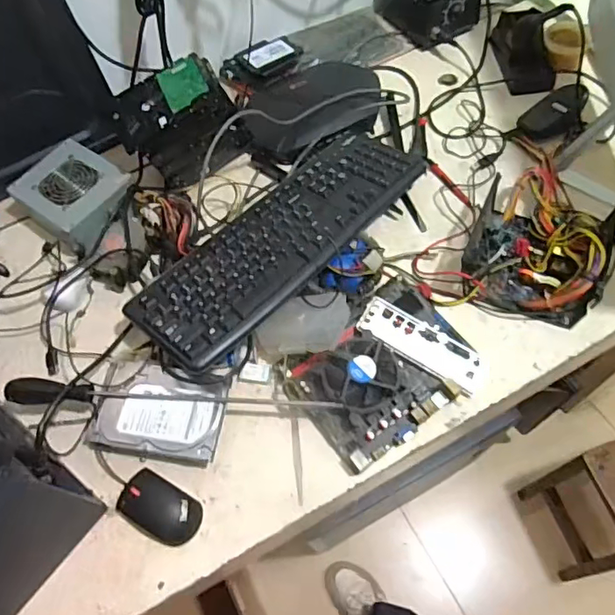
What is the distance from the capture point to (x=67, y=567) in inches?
22.73

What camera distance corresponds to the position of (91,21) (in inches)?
28.45

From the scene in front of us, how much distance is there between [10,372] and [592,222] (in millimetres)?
774

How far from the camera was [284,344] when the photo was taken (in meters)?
0.63

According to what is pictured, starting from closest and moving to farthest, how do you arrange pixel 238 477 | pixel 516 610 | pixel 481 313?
1. pixel 238 477
2. pixel 481 313
3. pixel 516 610

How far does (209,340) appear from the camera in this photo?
597mm

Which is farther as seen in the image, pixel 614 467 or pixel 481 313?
pixel 614 467

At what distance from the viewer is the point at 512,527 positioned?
4.275 ft

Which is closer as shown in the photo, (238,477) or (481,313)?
(238,477)

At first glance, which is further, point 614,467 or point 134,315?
point 614,467

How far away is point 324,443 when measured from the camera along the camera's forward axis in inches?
24.63

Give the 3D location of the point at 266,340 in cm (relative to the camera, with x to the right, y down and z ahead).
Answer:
(-5.1, 4.1, 65.3)

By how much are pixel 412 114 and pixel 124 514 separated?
700mm

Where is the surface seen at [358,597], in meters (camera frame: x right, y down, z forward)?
(0.113, 0.640, 1.161)

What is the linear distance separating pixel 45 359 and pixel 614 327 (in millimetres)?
737

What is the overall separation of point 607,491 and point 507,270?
548 millimetres

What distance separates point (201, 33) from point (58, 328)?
511 millimetres

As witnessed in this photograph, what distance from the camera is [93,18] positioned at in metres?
0.72

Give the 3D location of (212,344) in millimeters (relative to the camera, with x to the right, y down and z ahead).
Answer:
(-108, 42, 596)

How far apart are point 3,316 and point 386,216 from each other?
56.0 cm

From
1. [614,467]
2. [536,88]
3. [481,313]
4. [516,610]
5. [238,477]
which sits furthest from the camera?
[516,610]

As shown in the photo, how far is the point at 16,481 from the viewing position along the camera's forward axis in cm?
48.2

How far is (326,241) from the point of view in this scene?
2.185 feet
